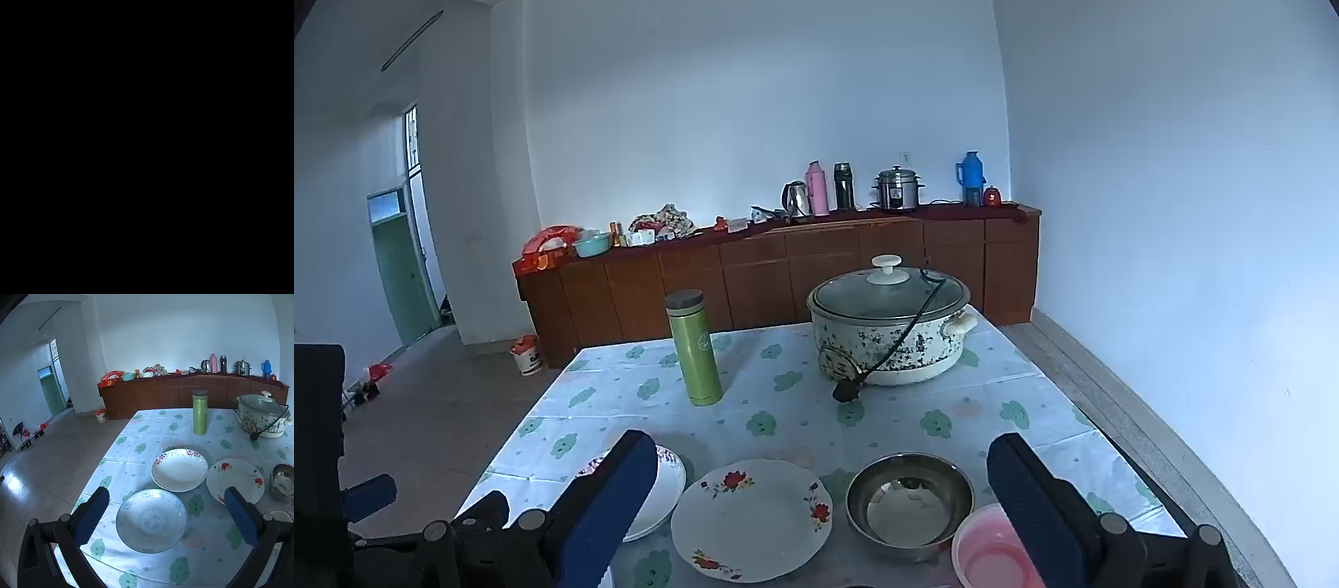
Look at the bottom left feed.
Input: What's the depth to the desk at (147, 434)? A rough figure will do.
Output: 63 cm.
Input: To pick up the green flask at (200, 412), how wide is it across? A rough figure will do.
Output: 6 cm.
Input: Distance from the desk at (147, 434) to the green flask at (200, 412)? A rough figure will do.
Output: 26 cm.
